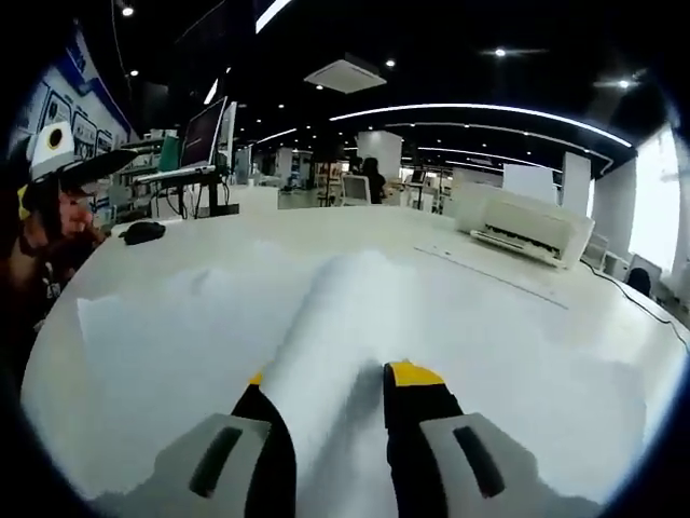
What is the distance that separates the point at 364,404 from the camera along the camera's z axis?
9.6cm

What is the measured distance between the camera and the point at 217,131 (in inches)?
21.25

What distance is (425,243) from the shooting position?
427 mm

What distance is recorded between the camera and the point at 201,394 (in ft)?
0.289

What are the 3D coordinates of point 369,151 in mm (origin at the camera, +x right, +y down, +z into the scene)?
(545, -2589, 4867)

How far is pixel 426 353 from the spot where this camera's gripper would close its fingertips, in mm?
46

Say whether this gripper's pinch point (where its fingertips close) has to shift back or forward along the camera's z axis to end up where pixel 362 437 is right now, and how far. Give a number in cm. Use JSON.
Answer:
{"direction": "back", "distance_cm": 4.6}

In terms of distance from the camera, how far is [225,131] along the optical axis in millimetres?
2673

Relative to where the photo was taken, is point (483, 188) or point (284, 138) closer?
point (483, 188)

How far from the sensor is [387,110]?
155.65 inches

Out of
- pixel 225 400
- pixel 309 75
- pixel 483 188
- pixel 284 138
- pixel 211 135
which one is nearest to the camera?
pixel 225 400

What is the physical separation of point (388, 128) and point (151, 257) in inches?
228.68

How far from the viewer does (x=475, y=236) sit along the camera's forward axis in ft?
1.607

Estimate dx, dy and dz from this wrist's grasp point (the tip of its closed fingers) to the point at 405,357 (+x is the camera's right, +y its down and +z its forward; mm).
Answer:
(27, 5, 4)

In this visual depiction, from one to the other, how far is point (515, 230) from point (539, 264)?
162 mm

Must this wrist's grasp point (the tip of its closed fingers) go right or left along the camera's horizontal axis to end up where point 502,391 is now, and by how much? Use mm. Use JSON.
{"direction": "right", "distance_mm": 88}

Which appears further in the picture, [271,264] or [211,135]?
[211,135]

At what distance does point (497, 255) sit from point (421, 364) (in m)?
0.394

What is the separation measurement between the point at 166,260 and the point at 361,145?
5374mm

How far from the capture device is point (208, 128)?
565 mm

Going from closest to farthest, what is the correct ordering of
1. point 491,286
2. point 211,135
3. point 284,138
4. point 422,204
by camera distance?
point 491,286 → point 211,135 → point 422,204 → point 284,138

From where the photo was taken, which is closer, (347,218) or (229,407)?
(229,407)

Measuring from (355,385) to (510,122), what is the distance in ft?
18.098

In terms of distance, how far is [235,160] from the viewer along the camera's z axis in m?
3.325

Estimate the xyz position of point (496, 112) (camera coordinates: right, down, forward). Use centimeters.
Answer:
(297.6, -295.3, 301.1)

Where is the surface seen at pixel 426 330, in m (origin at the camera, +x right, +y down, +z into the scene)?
(0.063, 0.054, 0.165)

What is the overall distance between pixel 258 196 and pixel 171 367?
2.027 m
